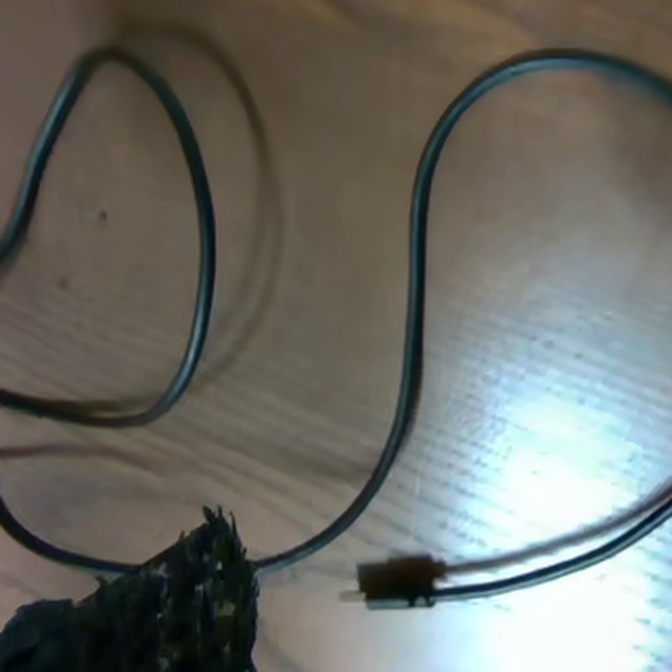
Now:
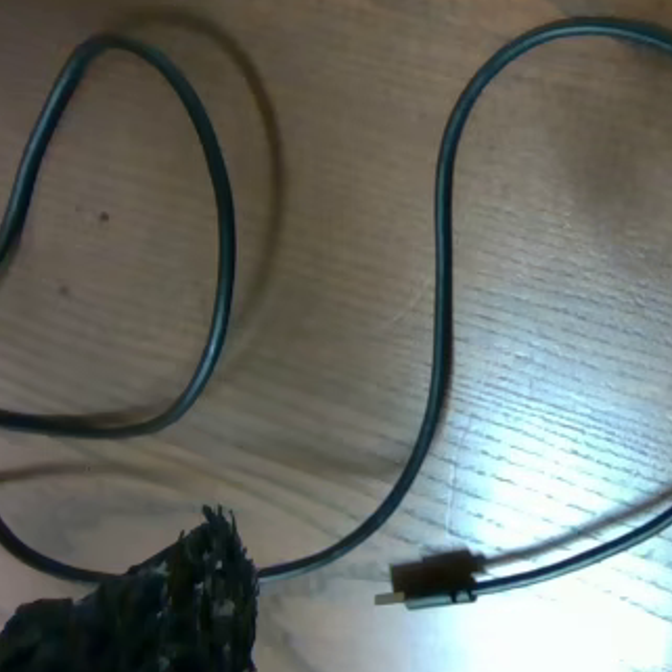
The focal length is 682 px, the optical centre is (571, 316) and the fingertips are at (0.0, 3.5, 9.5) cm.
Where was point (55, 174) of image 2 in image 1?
[59, 173]
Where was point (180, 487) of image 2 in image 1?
[167, 476]
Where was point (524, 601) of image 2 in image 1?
[482, 611]
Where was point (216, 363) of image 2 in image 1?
[199, 362]
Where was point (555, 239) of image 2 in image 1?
[525, 267]
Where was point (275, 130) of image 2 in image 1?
[264, 145]
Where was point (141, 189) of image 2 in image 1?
[137, 192]
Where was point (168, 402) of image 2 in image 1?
[156, 396]
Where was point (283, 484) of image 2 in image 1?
[262, 481]
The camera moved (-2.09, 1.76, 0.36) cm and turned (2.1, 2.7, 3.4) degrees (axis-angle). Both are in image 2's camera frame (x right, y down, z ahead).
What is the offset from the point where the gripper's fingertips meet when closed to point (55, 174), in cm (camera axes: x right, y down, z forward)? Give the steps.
Match in image 1: (59, 173)
Lens distortion: small
Corrected for the turn = (59, 173) rotated by (-2.1, -2.7, -3.4) degrees = (3, 226)
Disparity in x = 3 - 55 = -52 px
Pixels from centre = 3 - 571 = -568 px
Depth = (focal length * move right - pixels from centre * move ahead) / disparity = (682 * (-2.09) - (-568) * 0.36) / (-52) = (-1425.38 - (-204.48)) / (-52) = -1220.9 / (-52) = 23.5 cm
Right of the camera ≈ -18.0 cm
Down from the camera ≈ -5.0 cm
From the fingertips = (right, down, depth) - fingertips = (-18.0, -5.0, 23.5) - (0.0, 3.5, 9.5) = (-18.0, -8.5, 14.0) cm
Between the fingers? no
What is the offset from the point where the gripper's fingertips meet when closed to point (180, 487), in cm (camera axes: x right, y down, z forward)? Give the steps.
Match in image 1: (167, 476)
Lens distortion: small
Corrected for the turn = (167, 476) rotated by (-2.1, -2.7, -3.4) degrees = (129, 534)
Disparity in x = 129 - 180 = -51 px
Pixels from centre = 129 - 571 = -442 px
Depth = (focal length * move right - pixels from centre * move ahead) / disparity = (682 * (-2.09) - (-442) * 0.36) / (-51) = (-1425.38 - (-159.12)) / (-51) = -1266.26 / (-51) = 24.8 cm
Right of the camera = (x - centre x) * depth / focal length = (180 - 571) * 24.8 / 682 = -14.2 cm
Down from the camera = (y - centre y) * depth / focal length = (487 - 316) * 24.8 / 682 = 6.2 cm
From the fingertips = (right, down, depth) - fingertips = (-14.2, 6.2, 24.8) - (0.0, 3.5, 9.5) = (-14.2, 2.7, 15.3) cm
Between the fingers? no
